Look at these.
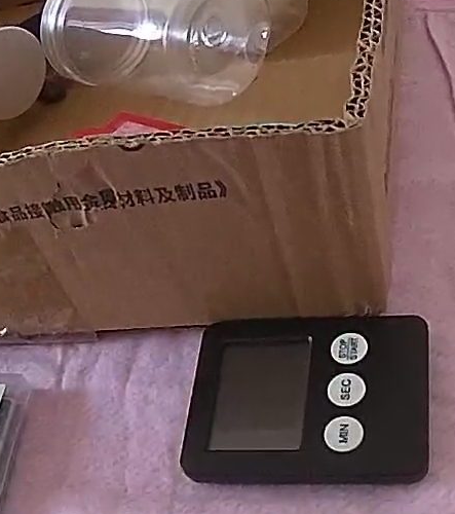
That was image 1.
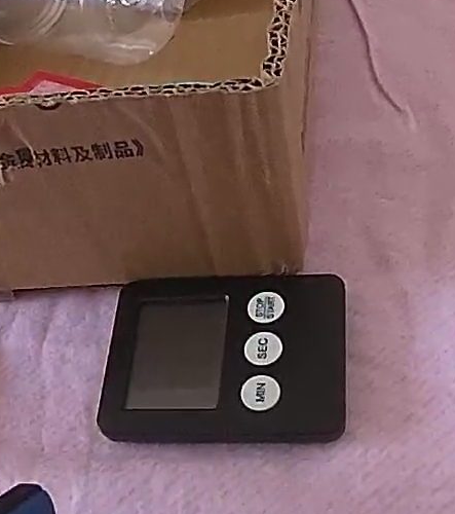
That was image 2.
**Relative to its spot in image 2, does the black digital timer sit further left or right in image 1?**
right

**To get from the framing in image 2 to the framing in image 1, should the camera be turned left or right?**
left

